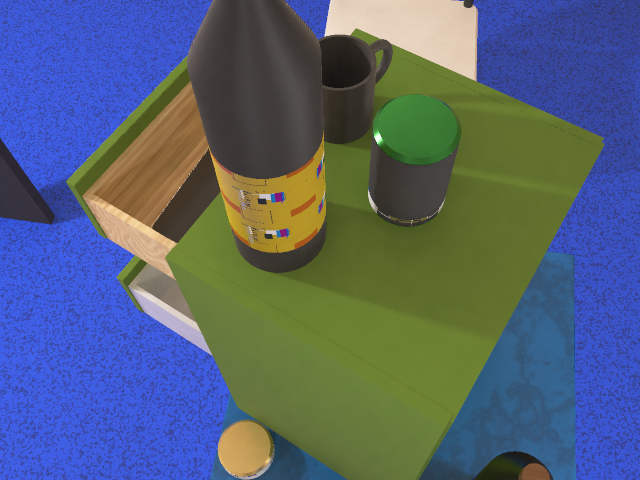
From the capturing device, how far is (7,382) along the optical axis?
1983mm

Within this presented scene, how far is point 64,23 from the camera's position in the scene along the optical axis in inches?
105.26

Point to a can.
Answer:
(246, 449)

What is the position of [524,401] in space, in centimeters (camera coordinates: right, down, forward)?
(32.9, 26.0, 109.9)

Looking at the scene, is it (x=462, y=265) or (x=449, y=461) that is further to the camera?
(x=449, y=461)

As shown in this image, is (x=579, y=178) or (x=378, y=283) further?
(x=579, y=178)

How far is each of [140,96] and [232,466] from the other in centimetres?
177.4

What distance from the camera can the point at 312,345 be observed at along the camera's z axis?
1.951ft

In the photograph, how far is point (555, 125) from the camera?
703mm

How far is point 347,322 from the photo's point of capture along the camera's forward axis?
605 millimetres

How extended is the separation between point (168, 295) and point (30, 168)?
1543mm

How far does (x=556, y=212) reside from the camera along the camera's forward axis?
654 millimetres

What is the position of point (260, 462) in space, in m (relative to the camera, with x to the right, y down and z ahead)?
(-0.090, 0.335, 1.029)

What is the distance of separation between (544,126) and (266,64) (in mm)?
393

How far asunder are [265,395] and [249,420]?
0.19 meters

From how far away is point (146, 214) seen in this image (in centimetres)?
81.1

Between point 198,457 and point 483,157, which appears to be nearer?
point 483,157

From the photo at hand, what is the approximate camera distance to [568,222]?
2.20 metres
